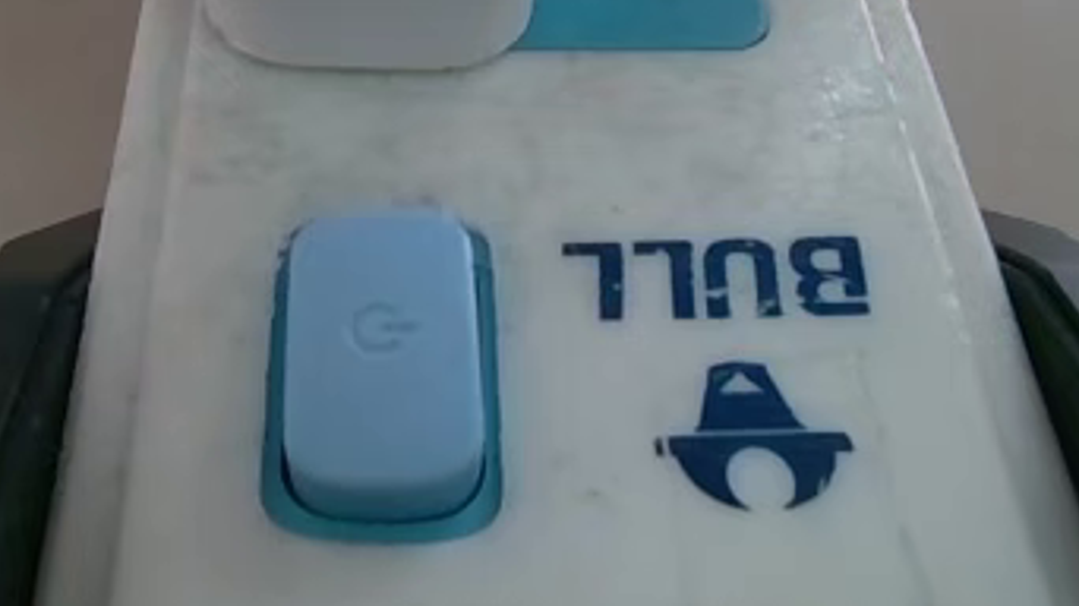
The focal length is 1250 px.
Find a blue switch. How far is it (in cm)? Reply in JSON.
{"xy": [380, 411], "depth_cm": 6.9}
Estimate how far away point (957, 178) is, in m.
0.083
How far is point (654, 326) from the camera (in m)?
0.076
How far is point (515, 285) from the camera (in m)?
0.078
